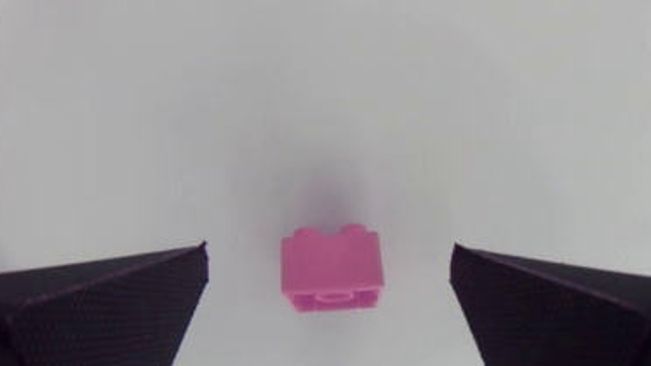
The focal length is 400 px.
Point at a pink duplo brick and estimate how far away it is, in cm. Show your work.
Position in the image: (333, 277)
Edge pixels: (283, 271), (380, 265)
Span in pixels = √((380 - 283)² + (271 - 265)²) = 97 px
Real span ≈ 2.9 cm
Distance from the camera = focal length · real span / span in pixels = 400 · 2.9 / 97 = 12.0 cm
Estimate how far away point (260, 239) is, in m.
0.151
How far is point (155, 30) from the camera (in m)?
0.152
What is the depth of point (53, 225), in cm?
15.2
